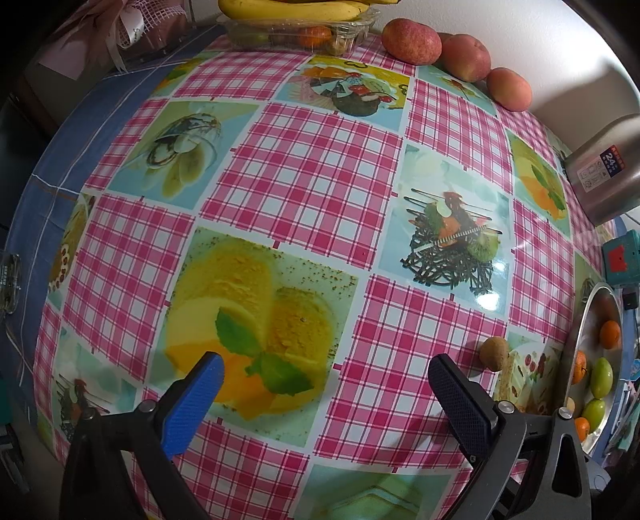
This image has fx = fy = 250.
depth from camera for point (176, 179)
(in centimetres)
15.5

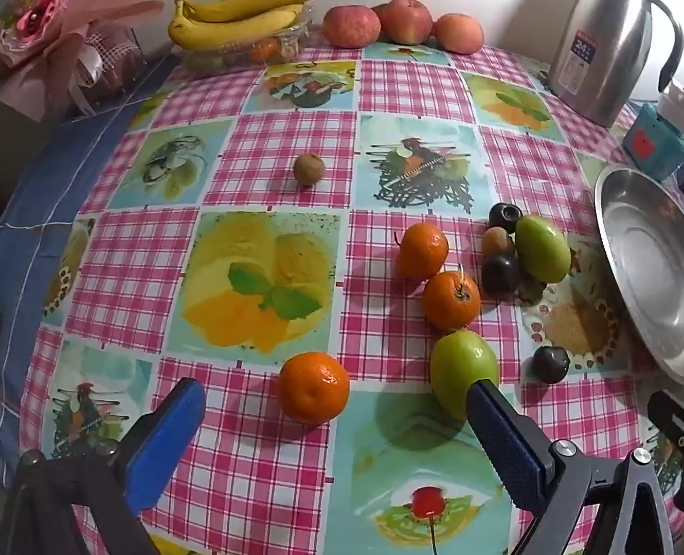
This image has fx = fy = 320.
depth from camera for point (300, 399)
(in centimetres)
14.9

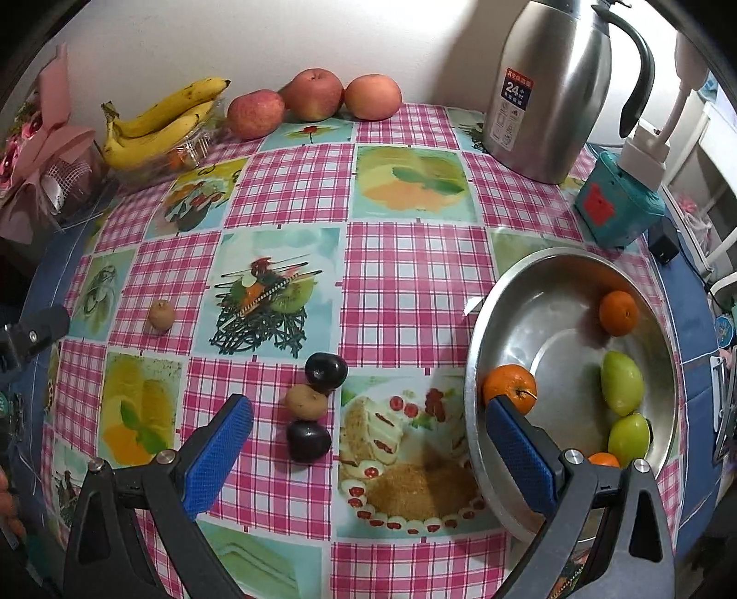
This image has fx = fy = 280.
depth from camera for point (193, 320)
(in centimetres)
20.7

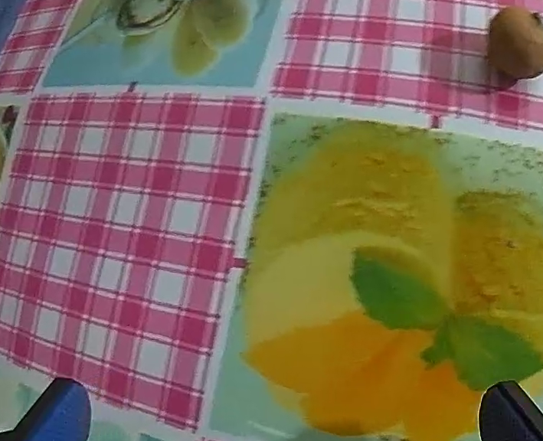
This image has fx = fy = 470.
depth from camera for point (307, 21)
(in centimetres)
17.9

